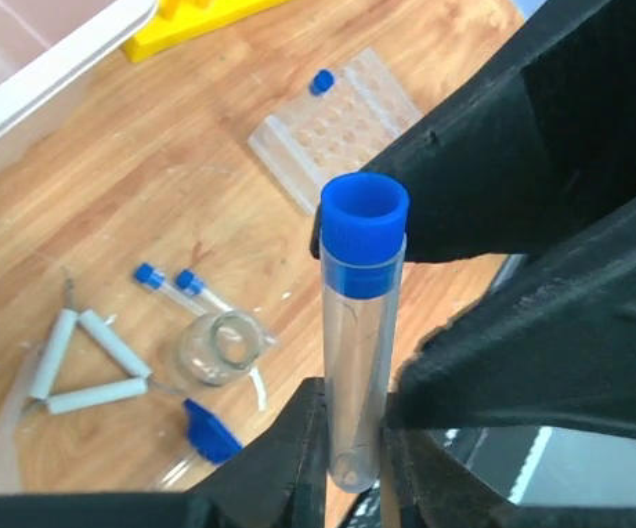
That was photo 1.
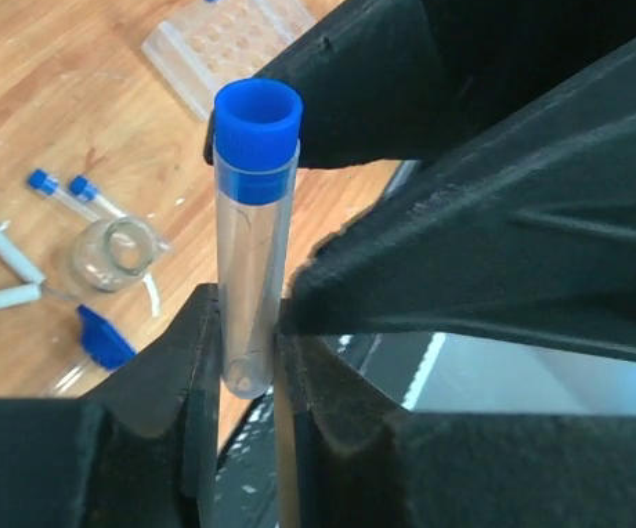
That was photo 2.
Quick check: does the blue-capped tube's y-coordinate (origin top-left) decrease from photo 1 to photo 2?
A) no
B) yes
B)
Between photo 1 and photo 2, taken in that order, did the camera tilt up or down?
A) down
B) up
A)
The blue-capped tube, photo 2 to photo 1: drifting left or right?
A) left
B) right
B)
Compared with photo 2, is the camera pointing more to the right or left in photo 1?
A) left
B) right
A)
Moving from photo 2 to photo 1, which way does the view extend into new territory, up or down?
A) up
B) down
A)
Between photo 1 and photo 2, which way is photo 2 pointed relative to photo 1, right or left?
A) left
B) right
B)
